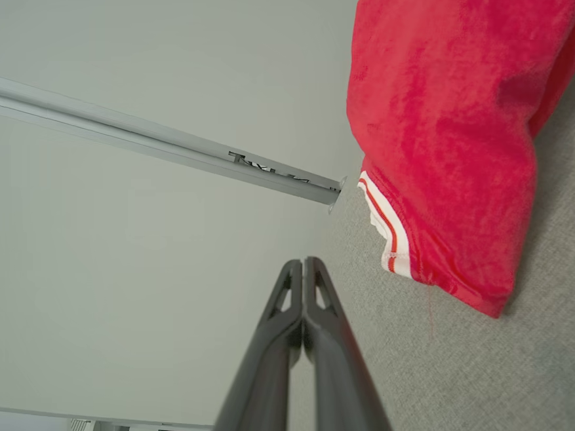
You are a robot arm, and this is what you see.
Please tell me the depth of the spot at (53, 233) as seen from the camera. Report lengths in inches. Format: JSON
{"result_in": 30.1}
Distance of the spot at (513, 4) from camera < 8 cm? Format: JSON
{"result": false}
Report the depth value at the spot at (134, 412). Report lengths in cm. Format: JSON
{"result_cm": 106.9}
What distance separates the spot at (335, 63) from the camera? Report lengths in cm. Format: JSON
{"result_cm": 61.8}
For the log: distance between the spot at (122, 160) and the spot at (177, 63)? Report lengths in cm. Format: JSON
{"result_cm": 23.7}
